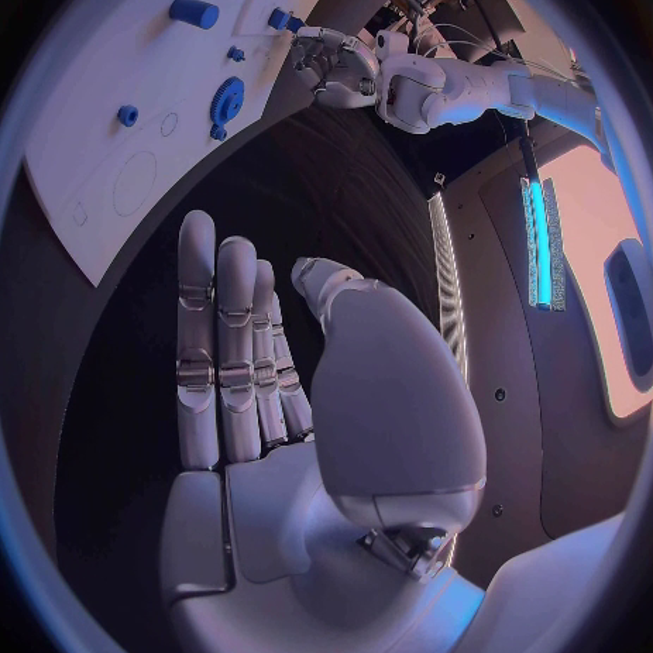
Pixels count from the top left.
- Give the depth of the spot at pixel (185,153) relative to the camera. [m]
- It's about 0.167 metres away.
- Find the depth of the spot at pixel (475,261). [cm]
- Somewhere near 165.6 centimetres.
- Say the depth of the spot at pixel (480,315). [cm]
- Roughly 147.4 centimetres from the viewpoint.
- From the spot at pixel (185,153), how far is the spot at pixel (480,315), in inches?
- roughly 83.5 inches
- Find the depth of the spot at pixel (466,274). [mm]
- Maybe 1728 millimetres.
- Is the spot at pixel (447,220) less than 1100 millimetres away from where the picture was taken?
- no
